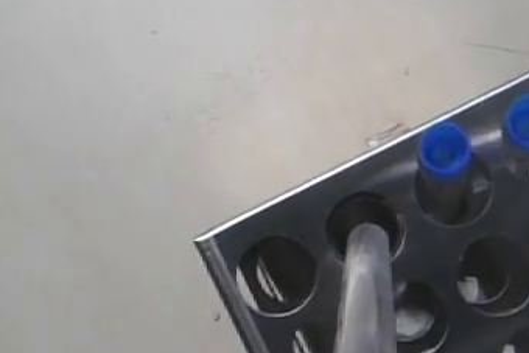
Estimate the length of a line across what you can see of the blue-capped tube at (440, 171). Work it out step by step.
Real span ≈ 1.1 cm
Opposite edges: (419, 171), (469, 171)
Apparent span = 469 - 419 = 50 px
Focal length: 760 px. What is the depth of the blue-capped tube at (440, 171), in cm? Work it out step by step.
Depth = focal length × real span / apparent span = 760 × 1.1 / 50 = 16.7 cm
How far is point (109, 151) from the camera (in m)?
0.29
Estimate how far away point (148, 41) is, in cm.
29.3
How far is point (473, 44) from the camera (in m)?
0.29
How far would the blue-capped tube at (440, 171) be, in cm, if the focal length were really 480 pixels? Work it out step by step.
Depth = focal length × real span / apparent span = 480 × 1.1 / 50 = 10.6 cm
